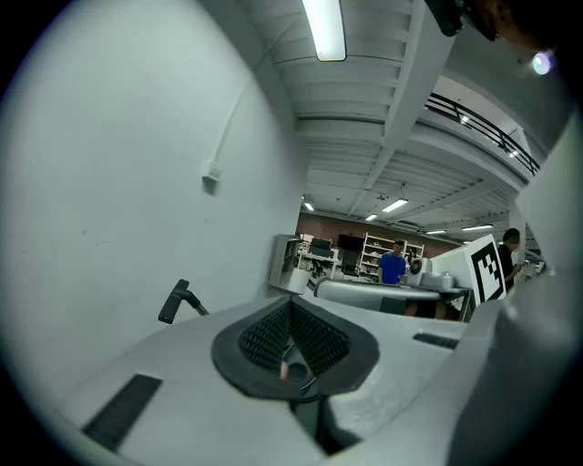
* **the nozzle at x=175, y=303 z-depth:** 356 millimetres
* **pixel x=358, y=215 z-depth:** 4542 millimetres
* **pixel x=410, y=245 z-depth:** 4266 millimetres
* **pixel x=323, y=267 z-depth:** 4436 millimetres
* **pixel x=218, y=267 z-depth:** 865 millimetres
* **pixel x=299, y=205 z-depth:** 2355 millimetres
